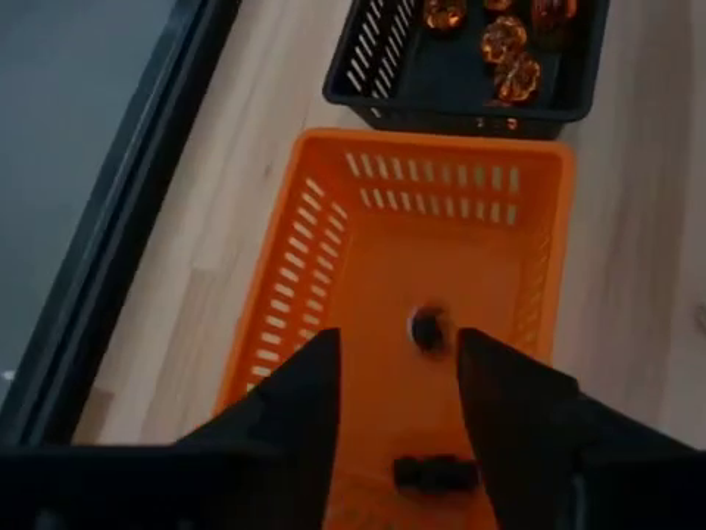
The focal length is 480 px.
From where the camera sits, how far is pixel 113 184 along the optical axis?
11.35 inches

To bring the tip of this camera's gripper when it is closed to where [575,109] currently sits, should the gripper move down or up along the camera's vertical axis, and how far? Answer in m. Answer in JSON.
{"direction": "up", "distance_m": 0.079}

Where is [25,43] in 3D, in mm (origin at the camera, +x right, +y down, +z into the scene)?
(-901, -610, 1335)

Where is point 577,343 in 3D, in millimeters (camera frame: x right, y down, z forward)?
(97, 34, 202)

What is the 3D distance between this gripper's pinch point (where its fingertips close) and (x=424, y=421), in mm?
113

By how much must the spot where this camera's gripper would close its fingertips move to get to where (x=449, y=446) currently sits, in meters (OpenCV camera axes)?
(0.028, 0.058, 0.094)

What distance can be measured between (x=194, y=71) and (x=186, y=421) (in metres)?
0.213

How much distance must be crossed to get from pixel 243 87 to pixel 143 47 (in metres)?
1.126

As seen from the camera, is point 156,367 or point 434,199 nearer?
point 434,199

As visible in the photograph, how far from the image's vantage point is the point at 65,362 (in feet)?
0.846

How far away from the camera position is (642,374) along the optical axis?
19.1 cm

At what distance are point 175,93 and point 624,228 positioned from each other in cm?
26.3

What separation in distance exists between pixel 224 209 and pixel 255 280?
103mm

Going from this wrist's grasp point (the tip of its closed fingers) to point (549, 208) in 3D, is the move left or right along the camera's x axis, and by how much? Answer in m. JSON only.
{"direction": "right", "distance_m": 0.063}

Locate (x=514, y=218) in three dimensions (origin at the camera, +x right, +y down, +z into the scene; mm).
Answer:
(73, -21, 214)

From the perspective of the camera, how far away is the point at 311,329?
0.747 ft

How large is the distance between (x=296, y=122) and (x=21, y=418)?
0.221 meters

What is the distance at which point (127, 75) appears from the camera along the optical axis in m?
1.217

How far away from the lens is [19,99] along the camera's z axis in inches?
52.53

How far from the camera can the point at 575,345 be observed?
202mm

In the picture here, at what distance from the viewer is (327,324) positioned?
0.238 meters

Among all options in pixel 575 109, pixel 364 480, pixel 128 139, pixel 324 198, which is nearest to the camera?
pixel 575 109

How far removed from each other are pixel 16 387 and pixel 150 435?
0.306 feet

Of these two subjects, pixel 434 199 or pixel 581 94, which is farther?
pixel 434 199

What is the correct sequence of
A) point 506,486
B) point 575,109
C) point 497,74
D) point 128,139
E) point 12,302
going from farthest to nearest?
1. point 12,302
2. point 128,139
3. point 497,74
4. point 575,109
5. point 506,486

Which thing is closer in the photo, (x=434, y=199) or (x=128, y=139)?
(x=434, y=199)

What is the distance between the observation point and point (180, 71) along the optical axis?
304 mm
